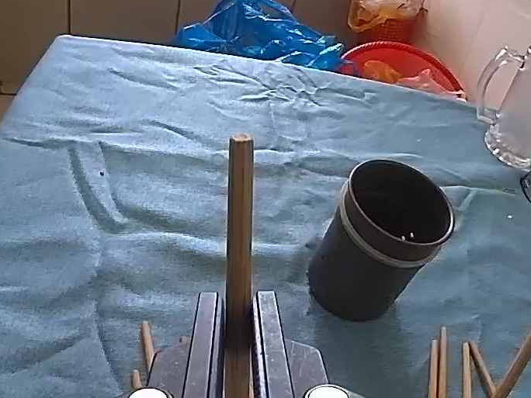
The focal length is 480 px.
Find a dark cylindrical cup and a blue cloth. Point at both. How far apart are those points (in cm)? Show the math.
Dark cylindrical cup: at (373, 238), depth ≈ 29.4 cm
Blue cloth: at (84, 227), depth ≈ 36.8 cm
Difference in the image plane ≈ 20.9 cm
Depth difference = 36.8 − 29.4 = 7.4 cm
Straight-line distance = √(difference in the image plane² + depth difference²) = √(20.9² + 7.4²) = 22.2 cm
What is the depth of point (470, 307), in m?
0.379
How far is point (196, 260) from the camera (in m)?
0.366
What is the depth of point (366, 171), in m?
0.331
